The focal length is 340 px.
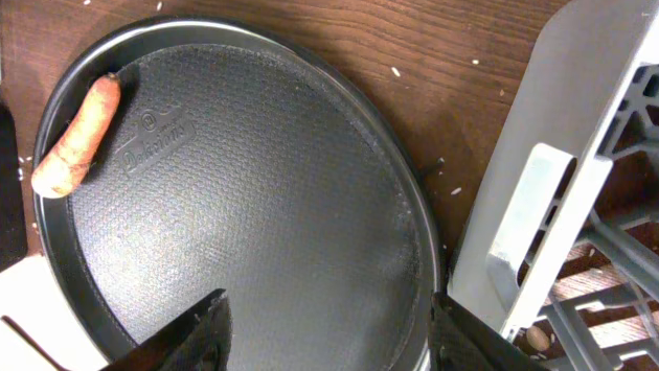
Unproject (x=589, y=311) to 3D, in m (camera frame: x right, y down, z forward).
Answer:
(0.160, 0.078, 0.209)

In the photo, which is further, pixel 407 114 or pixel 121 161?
pixel 121 161

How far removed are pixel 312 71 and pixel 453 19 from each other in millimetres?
86

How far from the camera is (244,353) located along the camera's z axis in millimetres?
299

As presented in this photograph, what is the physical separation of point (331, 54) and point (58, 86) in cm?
21.5

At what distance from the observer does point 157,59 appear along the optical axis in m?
0.250

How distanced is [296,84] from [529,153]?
5.64 inches

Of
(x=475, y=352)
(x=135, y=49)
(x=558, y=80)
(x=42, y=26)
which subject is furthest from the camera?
(x=42, y=26)

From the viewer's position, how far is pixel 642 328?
0.663 ft

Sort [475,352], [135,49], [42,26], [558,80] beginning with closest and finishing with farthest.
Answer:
[475,352], [558,80], [135,49], [42,26]

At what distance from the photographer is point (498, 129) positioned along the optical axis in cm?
19.9

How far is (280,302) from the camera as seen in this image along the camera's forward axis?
273mm

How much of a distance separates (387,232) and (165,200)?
18.4cm

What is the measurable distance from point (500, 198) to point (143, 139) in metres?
0.261

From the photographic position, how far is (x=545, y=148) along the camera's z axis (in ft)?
0.450

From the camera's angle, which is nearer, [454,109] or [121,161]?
[454,109]

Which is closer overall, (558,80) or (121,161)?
(558,80)

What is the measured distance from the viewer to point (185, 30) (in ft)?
0.738

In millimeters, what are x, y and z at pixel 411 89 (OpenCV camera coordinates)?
(50, -59, 207)

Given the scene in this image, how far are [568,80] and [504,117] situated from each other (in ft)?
0.219

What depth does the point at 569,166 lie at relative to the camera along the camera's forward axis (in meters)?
0.140

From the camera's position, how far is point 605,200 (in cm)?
18.9

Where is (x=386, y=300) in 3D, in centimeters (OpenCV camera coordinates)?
(4.1, 8.3, 24.4)
